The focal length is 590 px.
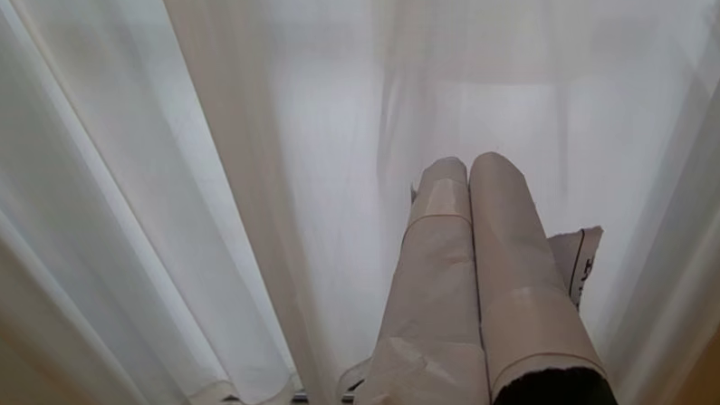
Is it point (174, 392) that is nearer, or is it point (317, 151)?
point (317, 151)

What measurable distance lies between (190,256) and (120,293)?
0.137 meters

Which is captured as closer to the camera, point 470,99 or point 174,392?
point 470,99

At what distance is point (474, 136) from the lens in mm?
758

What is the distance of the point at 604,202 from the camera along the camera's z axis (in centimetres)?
85.1

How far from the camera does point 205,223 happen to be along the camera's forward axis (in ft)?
2.728

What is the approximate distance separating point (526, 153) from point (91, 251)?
2.017ft

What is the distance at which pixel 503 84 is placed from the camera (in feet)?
2.324

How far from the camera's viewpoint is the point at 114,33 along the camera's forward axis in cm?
61.7

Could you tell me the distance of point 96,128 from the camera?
707 millimetres

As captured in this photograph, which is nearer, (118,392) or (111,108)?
(111,108)

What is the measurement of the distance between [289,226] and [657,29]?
0.492 meters

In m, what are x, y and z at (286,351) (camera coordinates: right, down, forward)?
(-0.137, 0.280, 1.111)

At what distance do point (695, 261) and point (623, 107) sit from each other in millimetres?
234

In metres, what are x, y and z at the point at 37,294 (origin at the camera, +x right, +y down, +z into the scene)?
(-0.422, 0.122, 0.808)

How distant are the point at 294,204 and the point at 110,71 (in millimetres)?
254

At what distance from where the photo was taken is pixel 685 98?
688 mm

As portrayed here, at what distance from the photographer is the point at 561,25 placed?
643mm

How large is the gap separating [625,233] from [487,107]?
35.0cm

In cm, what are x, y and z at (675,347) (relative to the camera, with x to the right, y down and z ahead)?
(47.6, 22.0, 83.7)

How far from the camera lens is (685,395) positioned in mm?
927
